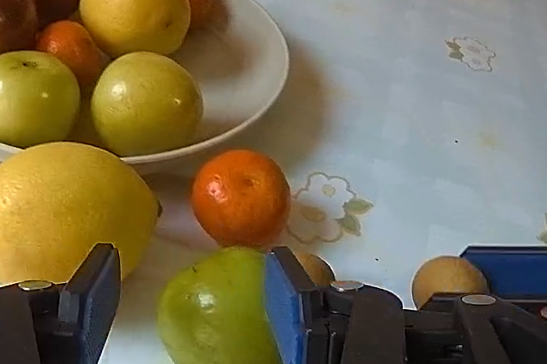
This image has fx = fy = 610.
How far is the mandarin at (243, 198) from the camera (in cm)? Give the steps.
True size ≈ 3.6 cm
Endpoints: (190, 198), (290, 198)
Size in pixels = 290 - 190 = 100 px
Depth = focal length * true size / size in pixels = 610 * 3.6 / 100 = 22.0 cm
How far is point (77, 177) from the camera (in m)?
0.179
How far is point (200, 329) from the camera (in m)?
0.143
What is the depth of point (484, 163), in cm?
28.2
